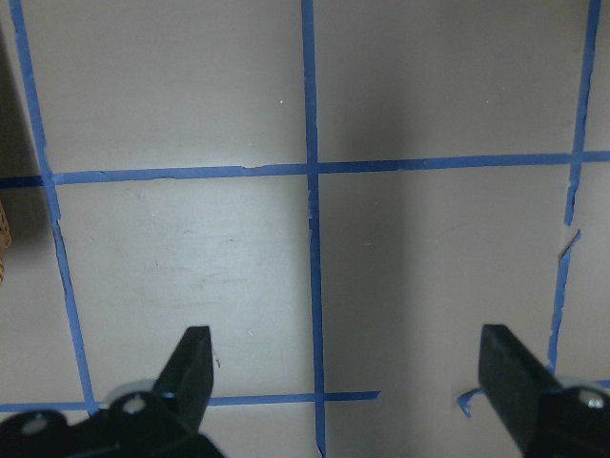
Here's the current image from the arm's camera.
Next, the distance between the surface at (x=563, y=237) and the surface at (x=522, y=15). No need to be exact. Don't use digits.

twenty centimetres

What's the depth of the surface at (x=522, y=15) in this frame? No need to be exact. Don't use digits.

thirty-eight centimetres

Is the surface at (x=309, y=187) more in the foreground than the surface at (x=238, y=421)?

yes

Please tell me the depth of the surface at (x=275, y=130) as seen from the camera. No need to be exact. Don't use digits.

forty centimetres

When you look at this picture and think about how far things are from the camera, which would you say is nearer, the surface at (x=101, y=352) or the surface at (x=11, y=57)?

the surface at (x=11, y=57)

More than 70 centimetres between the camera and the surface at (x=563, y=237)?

no

